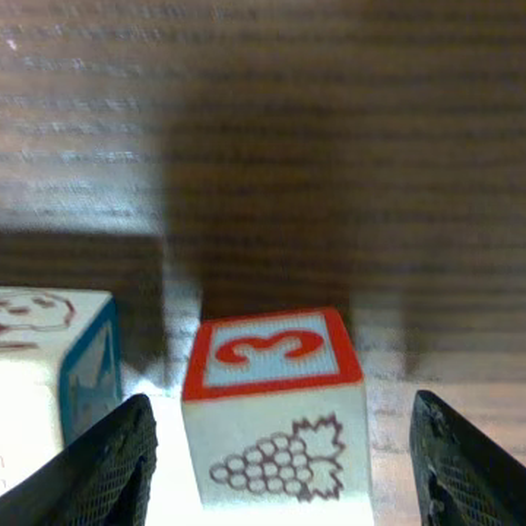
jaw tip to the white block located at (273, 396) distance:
22 millimeters.
